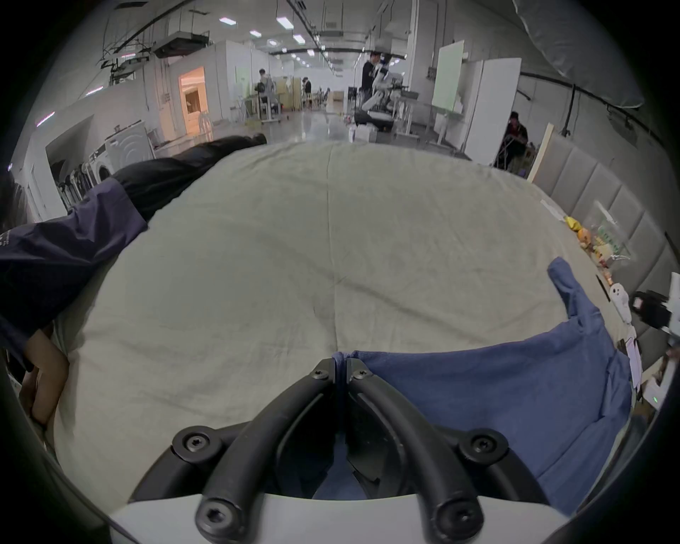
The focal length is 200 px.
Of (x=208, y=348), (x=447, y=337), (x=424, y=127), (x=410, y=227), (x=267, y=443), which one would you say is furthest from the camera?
(x=424, y=127)

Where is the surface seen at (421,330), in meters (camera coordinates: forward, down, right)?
(0.195, 0.061, 0.085)

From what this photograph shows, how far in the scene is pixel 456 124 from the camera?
2.586 meters

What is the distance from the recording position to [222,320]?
7.55 inches

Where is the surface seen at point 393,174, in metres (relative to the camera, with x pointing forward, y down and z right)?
(0.461, -0.250, 0.135)

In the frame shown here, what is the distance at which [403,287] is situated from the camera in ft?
0.759

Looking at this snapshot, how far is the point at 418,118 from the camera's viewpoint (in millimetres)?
3732

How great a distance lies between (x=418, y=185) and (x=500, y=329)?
36.2 cm

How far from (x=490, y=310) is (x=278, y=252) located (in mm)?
292

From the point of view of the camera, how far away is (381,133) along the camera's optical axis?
2.939 m

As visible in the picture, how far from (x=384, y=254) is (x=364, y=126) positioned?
2998 millimetres

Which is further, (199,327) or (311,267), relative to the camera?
(311,267)

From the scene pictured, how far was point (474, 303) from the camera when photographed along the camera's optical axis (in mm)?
219

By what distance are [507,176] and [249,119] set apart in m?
6.035

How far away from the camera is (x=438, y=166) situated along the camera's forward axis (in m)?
0.557

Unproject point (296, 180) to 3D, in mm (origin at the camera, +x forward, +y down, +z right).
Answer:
(412, -206, -97)

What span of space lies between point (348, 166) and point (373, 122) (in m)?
3.390

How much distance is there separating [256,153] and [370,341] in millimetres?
699

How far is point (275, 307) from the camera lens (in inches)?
8.14

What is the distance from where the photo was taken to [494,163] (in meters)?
1.816

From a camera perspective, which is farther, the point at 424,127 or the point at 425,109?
the point at 424,127

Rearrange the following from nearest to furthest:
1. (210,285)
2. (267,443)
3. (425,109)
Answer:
(267,443) < (210,285) < (425,109)

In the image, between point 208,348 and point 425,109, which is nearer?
point 208,348
